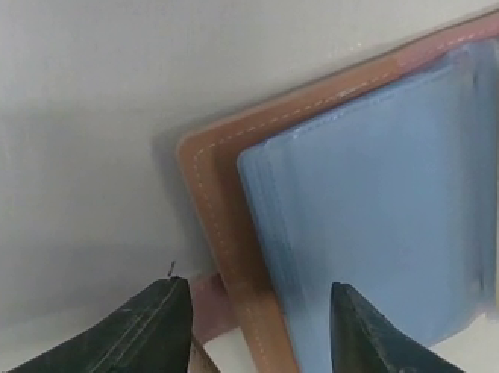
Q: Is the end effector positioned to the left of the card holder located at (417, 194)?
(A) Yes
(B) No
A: A
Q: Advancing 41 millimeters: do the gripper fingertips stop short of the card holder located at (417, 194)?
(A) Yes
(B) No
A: B
